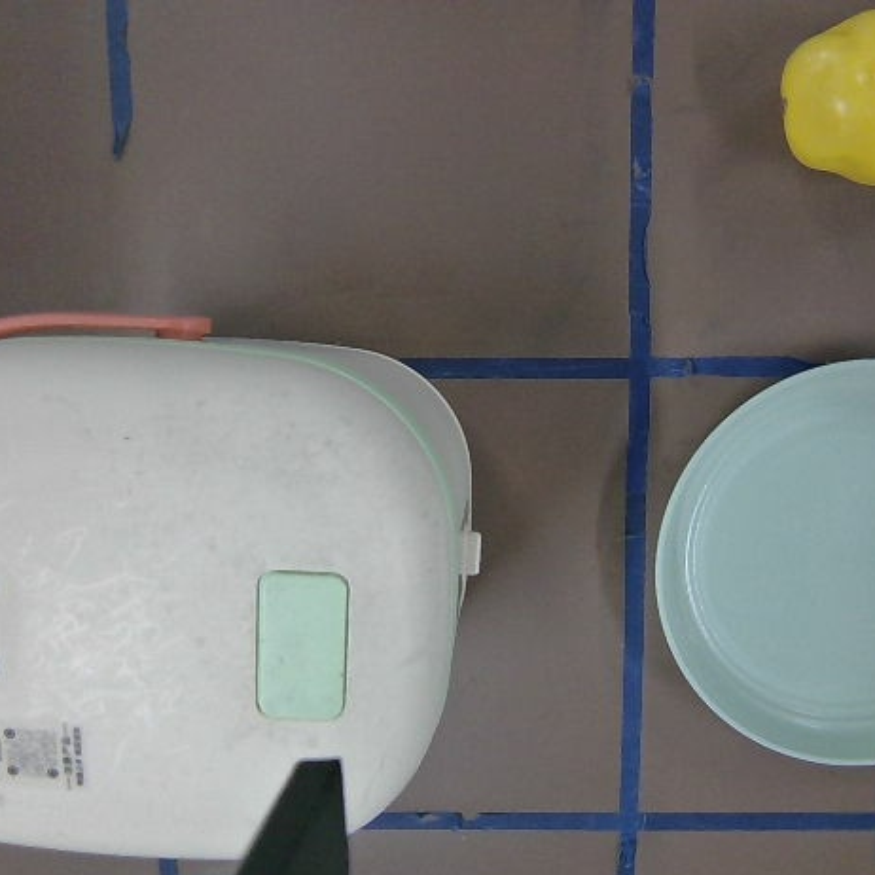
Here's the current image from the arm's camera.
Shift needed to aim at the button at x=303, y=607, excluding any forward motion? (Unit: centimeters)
Left by 8.2 cm, up by 0.6 cm.
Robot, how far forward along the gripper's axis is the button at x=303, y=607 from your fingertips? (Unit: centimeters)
Approximately 9.6 cm.
